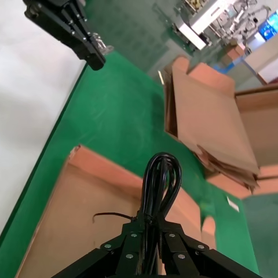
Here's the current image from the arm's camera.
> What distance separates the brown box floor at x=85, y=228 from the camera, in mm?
375
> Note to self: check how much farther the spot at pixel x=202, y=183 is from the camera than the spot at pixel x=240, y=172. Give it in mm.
162
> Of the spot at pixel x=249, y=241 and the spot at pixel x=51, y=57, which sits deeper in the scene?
spot at pixel x=249, y=241
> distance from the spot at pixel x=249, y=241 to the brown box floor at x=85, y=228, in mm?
595
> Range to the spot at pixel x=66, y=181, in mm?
384
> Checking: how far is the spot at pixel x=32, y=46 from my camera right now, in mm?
509
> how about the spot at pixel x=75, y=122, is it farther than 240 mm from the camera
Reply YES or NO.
YES.
